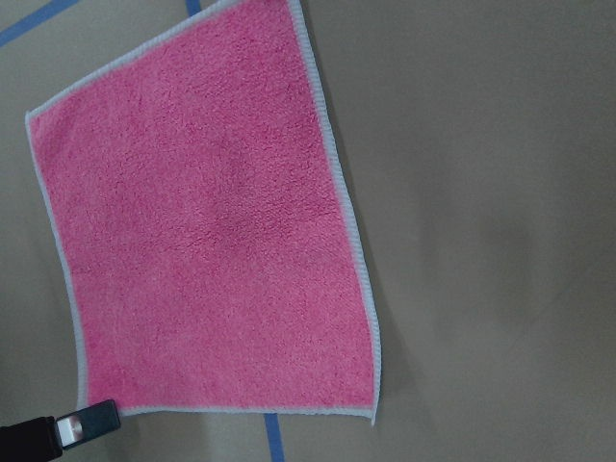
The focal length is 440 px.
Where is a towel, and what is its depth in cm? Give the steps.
Position in the image: (187, 166)
Edges: (166, 32), (236, 411)
Apparent size = sqrt((236 - 166)^2 + (411 - 32)^2) = 385 px
True size ≈ 24.5 cm
Depth = focal length * true size / apparent size = 440 * 24.5 / 385 = 28.0 cm
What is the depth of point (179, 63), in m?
0.27
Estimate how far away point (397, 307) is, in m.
0.23
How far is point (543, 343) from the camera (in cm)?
20.6
